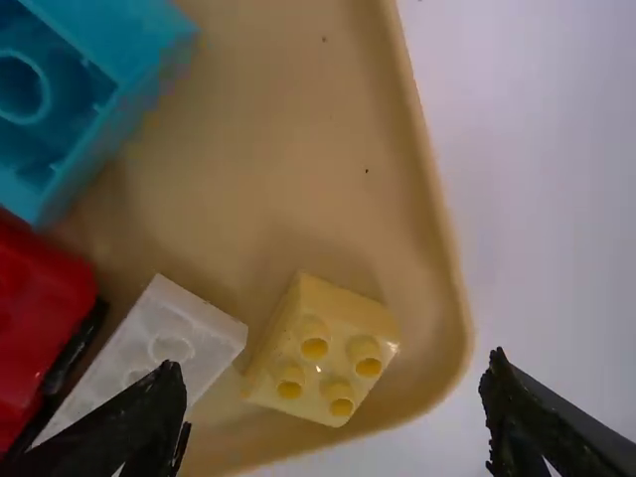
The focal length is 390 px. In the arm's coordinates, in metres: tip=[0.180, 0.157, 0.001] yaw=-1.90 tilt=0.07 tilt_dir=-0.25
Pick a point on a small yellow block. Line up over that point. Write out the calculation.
Small yellow block: at (330, 343)
Where the gripper would land: (328, 342)
Gap right in the picture ≈ 0.001 m
Gap up in the picture ≈ 0.000 m
Picture right, in the arm's axes = (cos(yaw), sin(yaw)) = (cos(-1.90), sin(-1.90)) = (-0.323, -0.946)
Picture up, in the arm's axes = (-sin(yaw), cos(yaw)) = (0.946, -0.323)
Move = gap right × picture right + gap up × picture up = 0.001 × (-0.323, -0.946) + 0.000 × (0.946, -0.323) = (0.000, -0.001) m
New position = tip + move = (0.180, 0.157) + (0.000, -0.001) = (0.180, 0.156) m
Distance to move = √(0.000² + (-0.001)²) = 0.001 m
Lined up already (within 0.02 m)? 0.001 < 0.02, so yes
